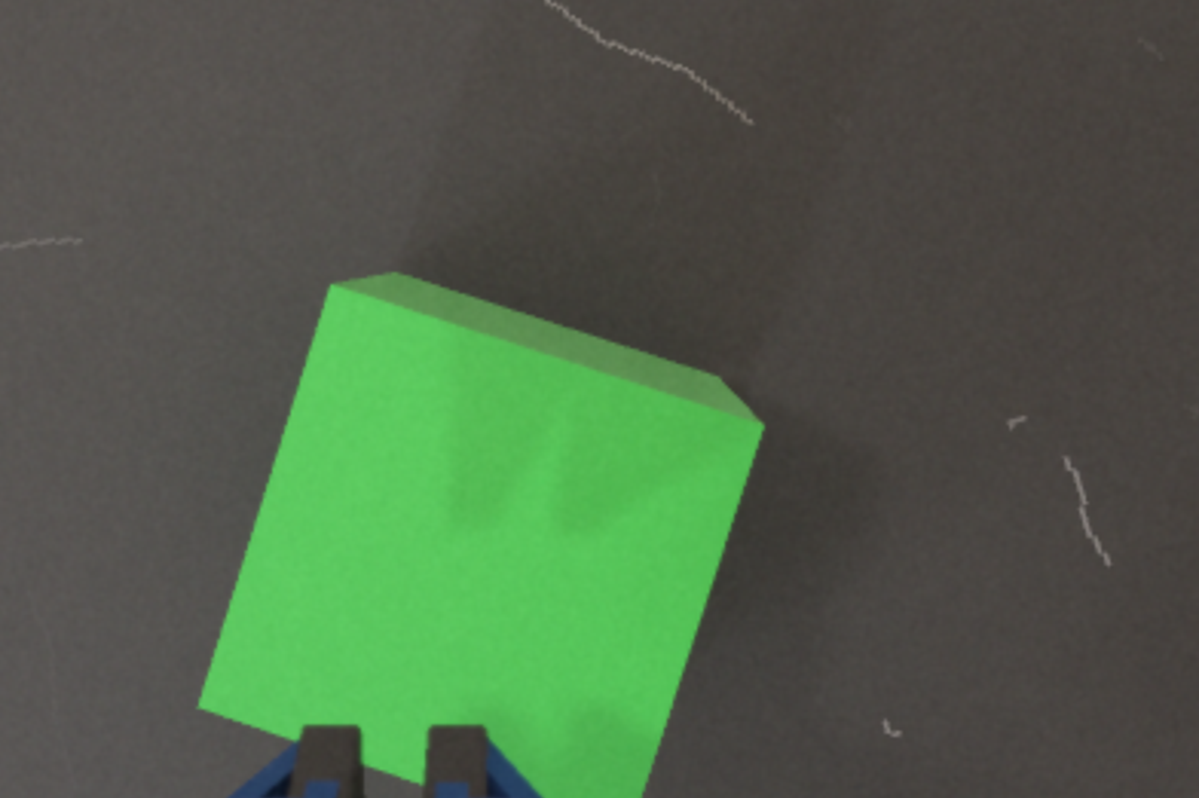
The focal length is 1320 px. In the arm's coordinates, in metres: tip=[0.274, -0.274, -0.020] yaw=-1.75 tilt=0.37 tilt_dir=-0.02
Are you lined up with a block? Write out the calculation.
Block: at (484, 542)
Where the gripper would land: (427, 706)
Offset right in the picture ≈ 0.006 m
Offset up in the picture ≈ 0.018 m
Picture right, in the arm's axes = (cos(yaw), sin(yaw)) = (cos(-1.75), sin(-1.75)) = (-0.178, -0.984)
Picture up, in the arm's axes = (-sin(yaw), cos(yaw)) = (0.984, -0.178)
Move = offset right · picture right + offset up · picture up = 0.006 · (-0.178, -0.984) + 0.018 · (0.984, -0.178) = (0.017, -0.009) m
New position = tip + move = (0.274, -0.274) + (0.017, -0.009) = (0.291, -0.283) m
Distance to move = √(0.017² + (-0.009)²) = 0.019 m
Lined up (within 0.02 m)? 0.019 < 0.02, so yes
